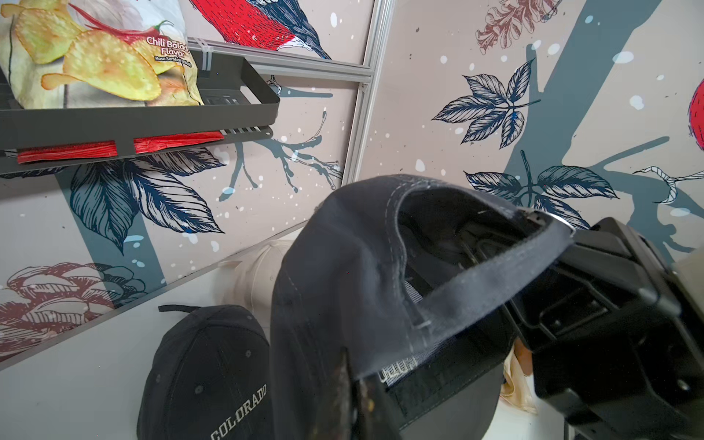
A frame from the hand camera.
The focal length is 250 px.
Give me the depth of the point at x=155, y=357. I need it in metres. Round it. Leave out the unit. 0.32
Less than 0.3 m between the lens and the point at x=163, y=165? No.
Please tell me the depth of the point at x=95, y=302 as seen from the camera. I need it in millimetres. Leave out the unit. 458
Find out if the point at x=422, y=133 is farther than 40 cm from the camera Yes.
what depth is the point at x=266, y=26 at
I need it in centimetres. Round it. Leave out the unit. 48
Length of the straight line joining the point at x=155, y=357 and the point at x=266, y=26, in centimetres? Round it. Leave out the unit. 55
